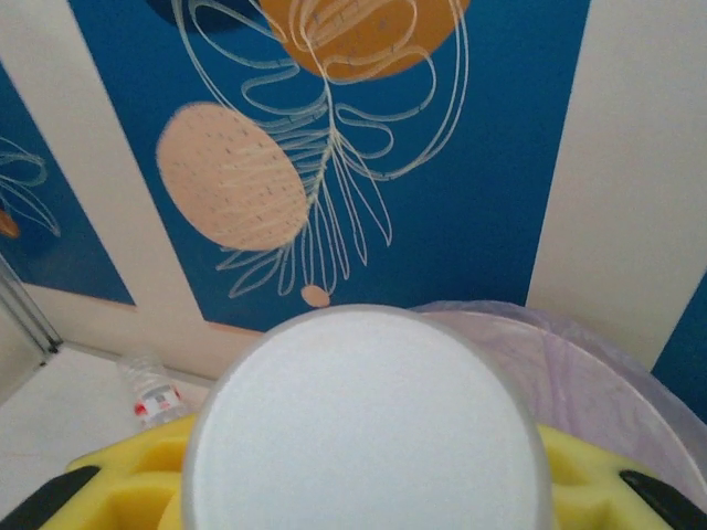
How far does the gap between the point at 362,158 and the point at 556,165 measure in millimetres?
154

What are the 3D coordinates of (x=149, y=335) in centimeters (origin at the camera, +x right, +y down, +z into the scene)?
(-32.7, 11.4, 70.1)

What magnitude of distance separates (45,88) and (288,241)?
29.5 cm

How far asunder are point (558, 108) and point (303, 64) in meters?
0.193

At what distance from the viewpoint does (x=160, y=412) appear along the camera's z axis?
58.7cm

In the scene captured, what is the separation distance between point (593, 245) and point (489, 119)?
0.450ft

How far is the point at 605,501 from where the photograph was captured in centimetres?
6.1

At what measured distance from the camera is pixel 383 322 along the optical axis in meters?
0.069

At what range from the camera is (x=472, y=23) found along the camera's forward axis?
0.935ft

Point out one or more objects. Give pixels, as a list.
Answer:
- clear bottle [155, 391]

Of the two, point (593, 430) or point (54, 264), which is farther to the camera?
point (54, 264)

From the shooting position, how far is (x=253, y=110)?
38.2cm

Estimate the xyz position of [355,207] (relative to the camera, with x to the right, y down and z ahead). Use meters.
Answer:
(0.004, -0.055, 0.411)

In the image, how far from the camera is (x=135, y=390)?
64.3 centimetres

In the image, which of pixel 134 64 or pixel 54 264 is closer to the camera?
pixel 134 64

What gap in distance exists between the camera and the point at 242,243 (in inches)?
19.48

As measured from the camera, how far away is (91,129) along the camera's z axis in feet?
1.513

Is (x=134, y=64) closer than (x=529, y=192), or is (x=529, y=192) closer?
(x=529, y=192)
